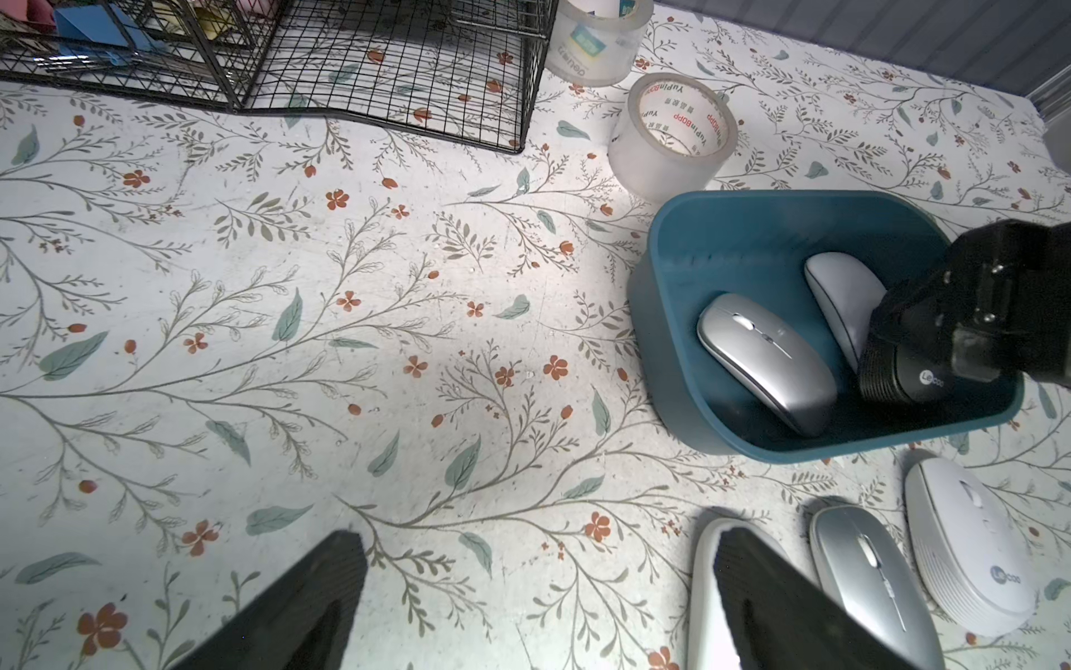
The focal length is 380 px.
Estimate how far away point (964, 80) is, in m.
0.532
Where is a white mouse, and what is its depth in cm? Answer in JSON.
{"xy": [965, 538], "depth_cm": 23.8}
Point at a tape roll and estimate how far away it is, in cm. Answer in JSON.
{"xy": [675, 133], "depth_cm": 35.3}
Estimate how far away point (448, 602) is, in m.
0.200
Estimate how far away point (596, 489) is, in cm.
23.4
